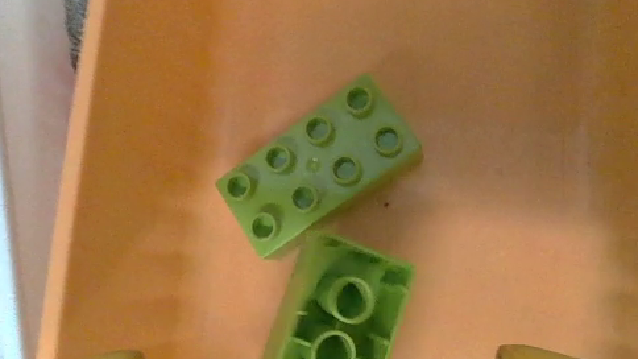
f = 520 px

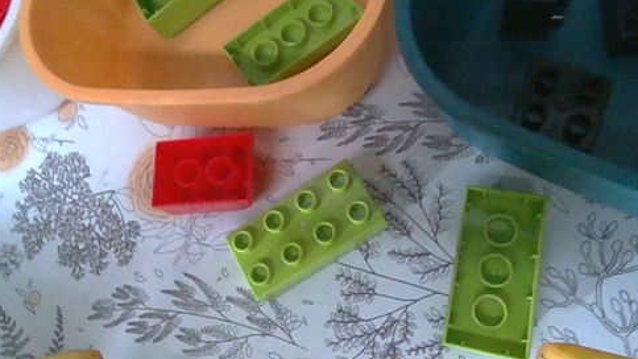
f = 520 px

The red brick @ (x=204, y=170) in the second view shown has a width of 3 centimetres.
